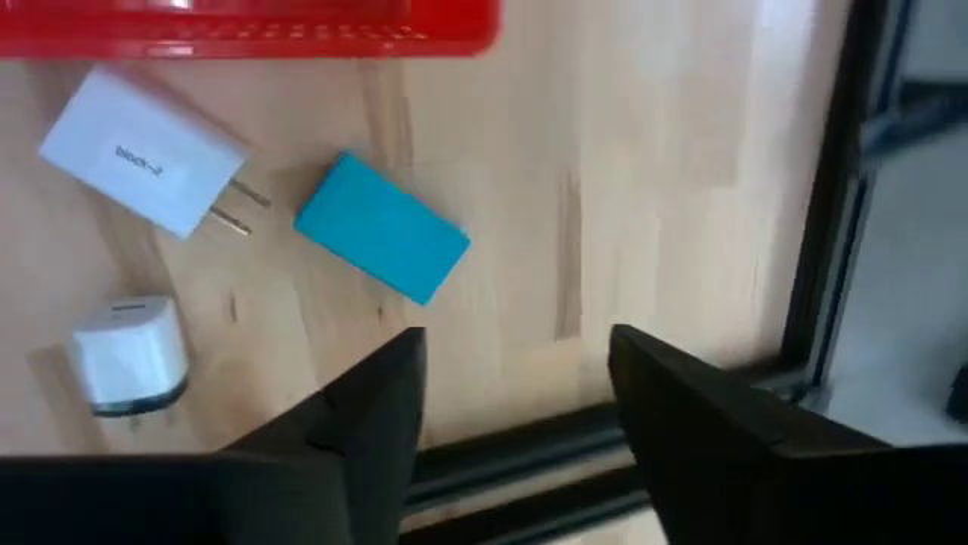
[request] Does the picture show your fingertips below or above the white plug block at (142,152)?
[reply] below
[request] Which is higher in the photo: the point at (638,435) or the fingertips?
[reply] the fingertips
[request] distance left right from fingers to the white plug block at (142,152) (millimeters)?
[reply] left: 119
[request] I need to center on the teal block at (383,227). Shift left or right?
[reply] left
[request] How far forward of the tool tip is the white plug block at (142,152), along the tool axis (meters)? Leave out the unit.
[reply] 0.062
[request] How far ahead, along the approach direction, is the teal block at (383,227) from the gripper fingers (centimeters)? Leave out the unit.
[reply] 9.4
